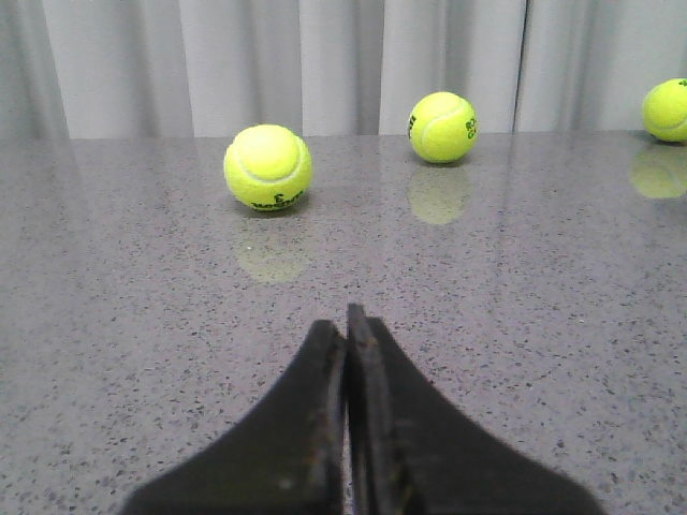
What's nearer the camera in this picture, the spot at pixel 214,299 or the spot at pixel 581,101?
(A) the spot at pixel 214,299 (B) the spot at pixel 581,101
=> (A) the spot at pixel 214,299
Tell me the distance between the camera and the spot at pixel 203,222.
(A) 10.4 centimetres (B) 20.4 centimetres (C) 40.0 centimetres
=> (C) 40.0 centimetres
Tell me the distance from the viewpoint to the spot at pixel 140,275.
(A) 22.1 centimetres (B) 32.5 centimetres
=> (B) 32.5 centimetres
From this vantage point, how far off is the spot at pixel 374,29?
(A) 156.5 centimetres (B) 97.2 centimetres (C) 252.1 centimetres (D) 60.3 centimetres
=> (D) 60.3 centimetres
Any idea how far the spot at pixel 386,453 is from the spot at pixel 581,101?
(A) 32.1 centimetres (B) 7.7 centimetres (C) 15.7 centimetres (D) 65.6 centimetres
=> (D) 65.6 centimetres
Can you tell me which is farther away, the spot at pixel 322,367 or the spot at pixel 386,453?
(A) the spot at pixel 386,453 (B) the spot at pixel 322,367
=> (B) the spot at pixel 322,367
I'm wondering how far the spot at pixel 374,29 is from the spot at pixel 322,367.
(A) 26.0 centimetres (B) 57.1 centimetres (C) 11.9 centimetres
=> (B) 57.1 centimetres
